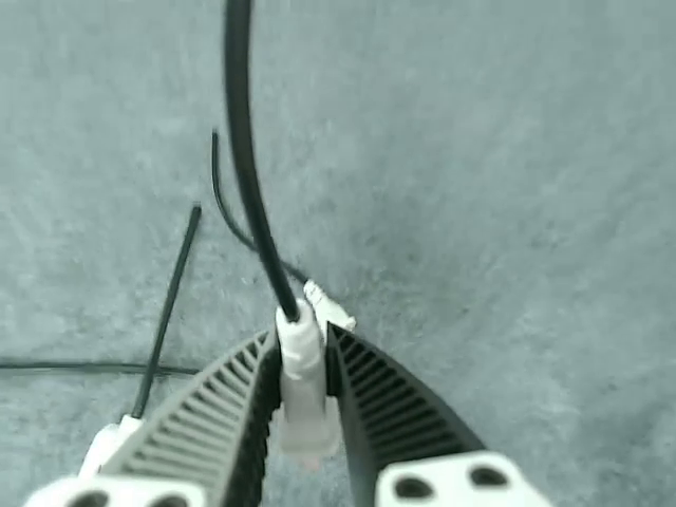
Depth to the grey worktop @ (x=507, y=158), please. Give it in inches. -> roughly 13.2 inches
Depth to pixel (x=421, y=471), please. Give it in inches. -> roughly 2.9 inches
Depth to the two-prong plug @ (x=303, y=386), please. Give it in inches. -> roughly 4.8 inches
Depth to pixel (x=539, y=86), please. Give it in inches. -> roughly 14.0 inches
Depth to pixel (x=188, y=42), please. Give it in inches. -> roughly 12.8 inches
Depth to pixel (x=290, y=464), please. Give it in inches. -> roughly 10.6 inches
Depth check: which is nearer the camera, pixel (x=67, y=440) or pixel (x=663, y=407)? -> pixel (x=67, y=440)
